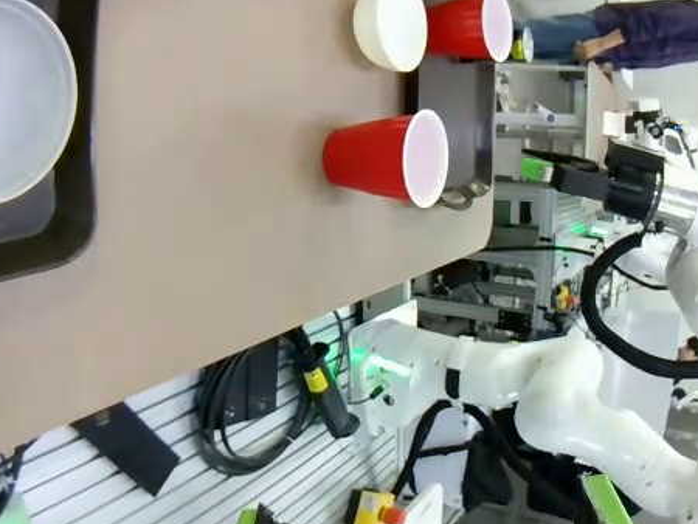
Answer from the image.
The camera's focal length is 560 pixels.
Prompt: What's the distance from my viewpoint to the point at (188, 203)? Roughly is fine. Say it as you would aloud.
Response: nineteen inches

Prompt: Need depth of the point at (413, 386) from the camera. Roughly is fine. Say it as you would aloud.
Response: thirty-six inches

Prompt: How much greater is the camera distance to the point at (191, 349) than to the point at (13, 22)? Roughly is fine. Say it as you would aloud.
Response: eight inches

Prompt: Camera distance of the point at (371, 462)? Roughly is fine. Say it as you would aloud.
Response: forty-two inches

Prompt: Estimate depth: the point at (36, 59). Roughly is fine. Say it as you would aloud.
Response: twelve inches

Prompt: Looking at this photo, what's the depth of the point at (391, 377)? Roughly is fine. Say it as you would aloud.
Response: thirty-six inches

